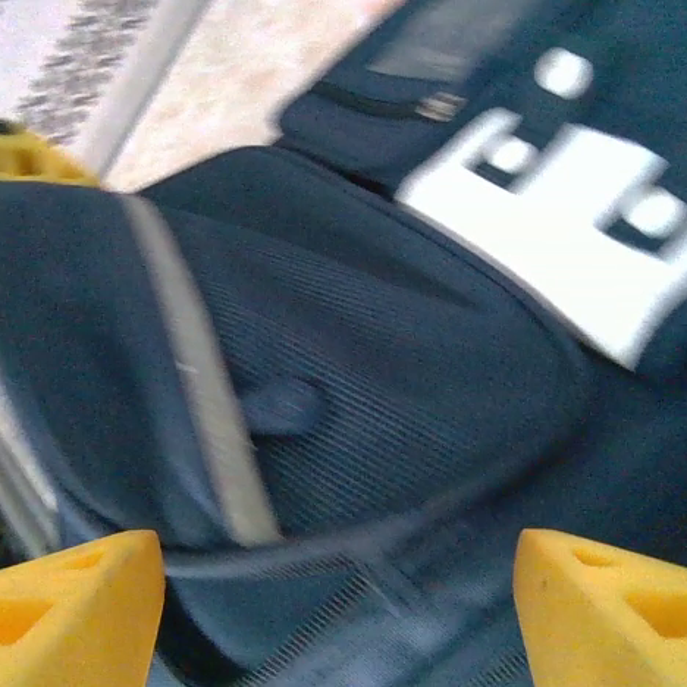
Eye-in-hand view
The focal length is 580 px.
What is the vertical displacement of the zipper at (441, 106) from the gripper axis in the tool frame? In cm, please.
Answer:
Up: 5.6 centimetres.
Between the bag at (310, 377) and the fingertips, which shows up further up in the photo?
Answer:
The bag at (310, 377).
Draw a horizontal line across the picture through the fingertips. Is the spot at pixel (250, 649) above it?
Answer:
No.
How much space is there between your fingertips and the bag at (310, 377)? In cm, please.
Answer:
6.4 centimetres.
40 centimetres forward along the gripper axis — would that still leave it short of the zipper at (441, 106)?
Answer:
No.
